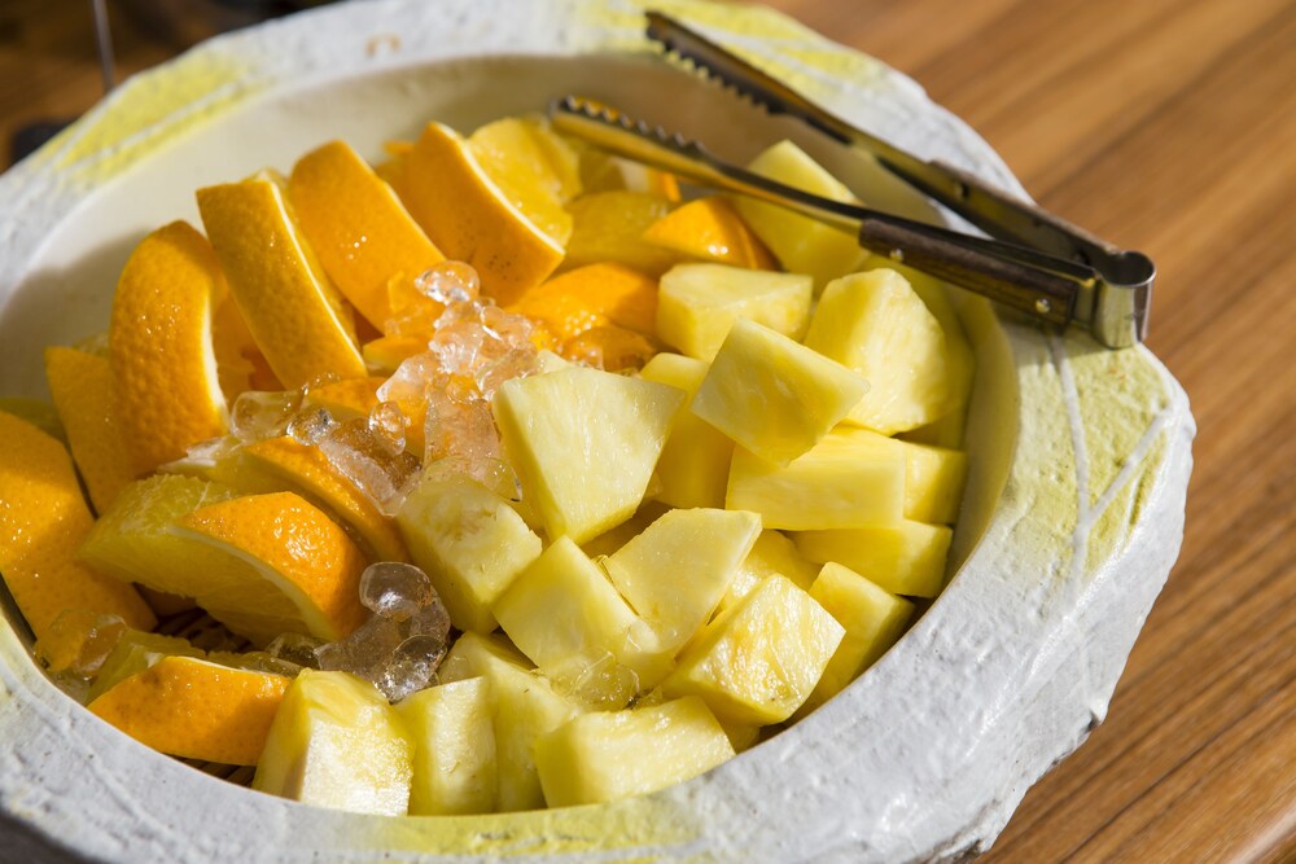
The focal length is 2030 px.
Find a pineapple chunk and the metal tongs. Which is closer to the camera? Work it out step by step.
Pineapple chunk: pixel (629, 751), depth ≈ 42.8 cm
Metal tongs: pixel (966, 261), depth ≈ 49.8 cm
Compare the depths: 42.8 < 49.8
Closer: pineapple chunk
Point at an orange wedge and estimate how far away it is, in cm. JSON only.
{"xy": [167, 346], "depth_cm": 49.1}
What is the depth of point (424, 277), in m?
0.499
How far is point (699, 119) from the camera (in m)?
0.583
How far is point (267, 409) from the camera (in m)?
0.488
